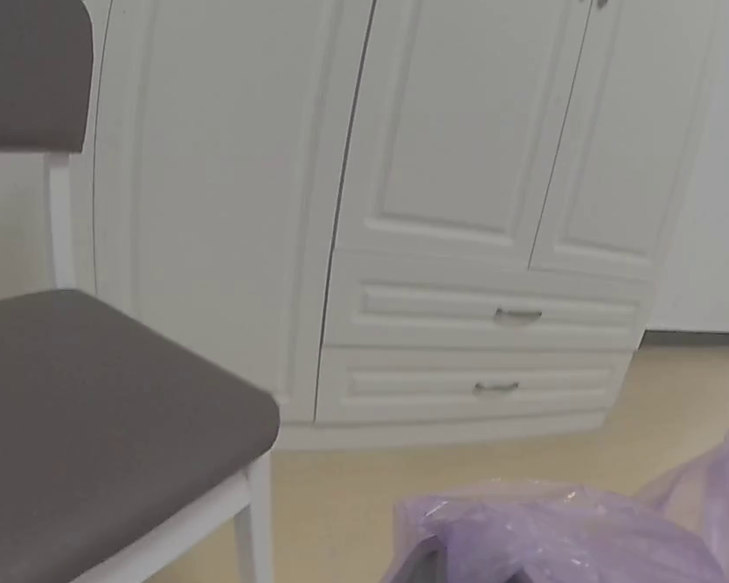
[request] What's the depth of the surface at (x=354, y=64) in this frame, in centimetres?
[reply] 68.9 cm.
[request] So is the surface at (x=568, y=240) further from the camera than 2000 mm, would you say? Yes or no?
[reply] No.
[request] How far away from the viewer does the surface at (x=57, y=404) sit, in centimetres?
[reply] 30.3 cm.
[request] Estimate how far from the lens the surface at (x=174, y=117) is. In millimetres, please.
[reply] 670 mm.
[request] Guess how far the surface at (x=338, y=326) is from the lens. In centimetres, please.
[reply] 84.4 cm.
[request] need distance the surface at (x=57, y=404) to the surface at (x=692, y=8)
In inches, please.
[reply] 48.4 in.
